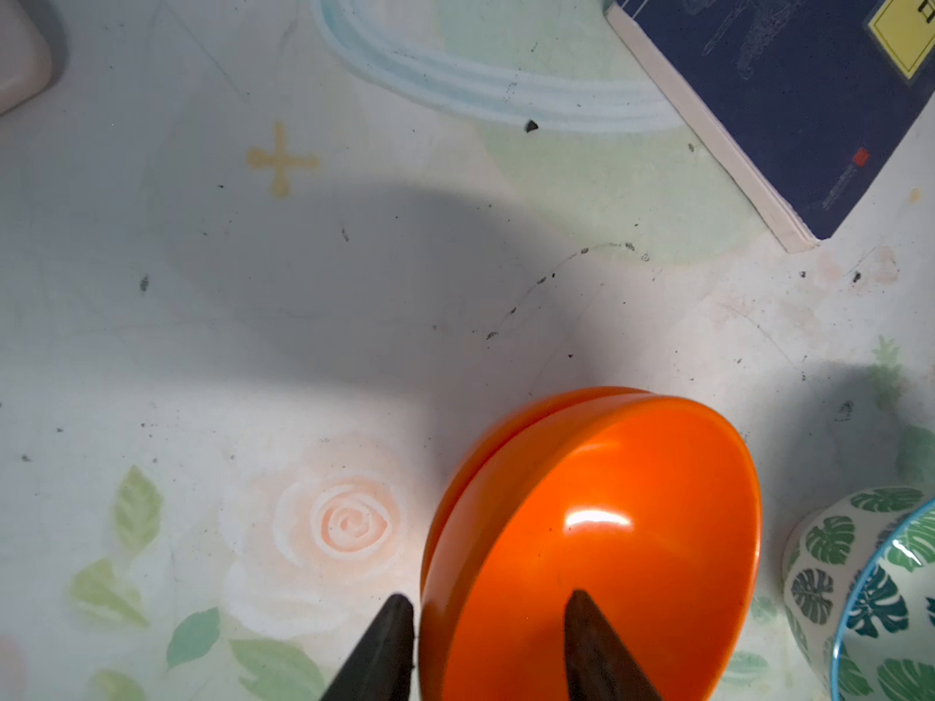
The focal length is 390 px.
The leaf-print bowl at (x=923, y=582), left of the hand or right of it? Should be right.
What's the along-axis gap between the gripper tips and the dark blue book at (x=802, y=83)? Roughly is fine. I'd say 0.13 meters.
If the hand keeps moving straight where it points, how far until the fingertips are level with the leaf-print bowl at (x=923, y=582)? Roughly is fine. About 0.07 meters.
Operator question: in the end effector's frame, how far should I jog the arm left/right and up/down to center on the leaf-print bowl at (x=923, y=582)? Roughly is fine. The gripper should go 0.23 meters to the right and 0.10 meters down.
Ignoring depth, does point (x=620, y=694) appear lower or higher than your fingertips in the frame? Point (x=620, y=694) is lower in the frame.
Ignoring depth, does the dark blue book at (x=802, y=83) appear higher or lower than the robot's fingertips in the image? The dark blue book at (x=802, y=83) is higher in the image.
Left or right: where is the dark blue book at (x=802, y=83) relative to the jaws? Right, I think.
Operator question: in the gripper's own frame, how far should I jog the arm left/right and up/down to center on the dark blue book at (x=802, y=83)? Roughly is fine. To center the dark blue book at (x=802, y=83) on the tool axis, the gripper moves 0.13 meters to the right and 0.11 meters up.
